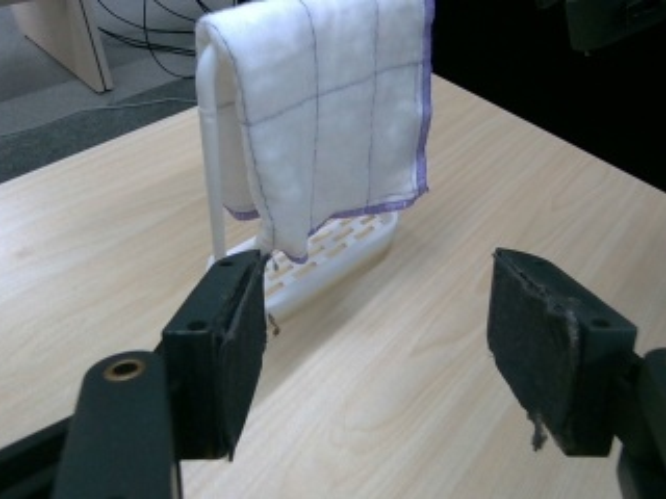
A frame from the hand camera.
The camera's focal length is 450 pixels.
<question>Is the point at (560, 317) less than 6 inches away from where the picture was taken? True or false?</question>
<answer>True.</answer>
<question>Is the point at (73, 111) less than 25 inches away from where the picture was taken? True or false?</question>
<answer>False.</answer>
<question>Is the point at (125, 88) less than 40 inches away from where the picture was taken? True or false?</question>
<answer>False.</answer>
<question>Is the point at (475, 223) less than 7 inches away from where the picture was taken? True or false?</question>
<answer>False.</answer>
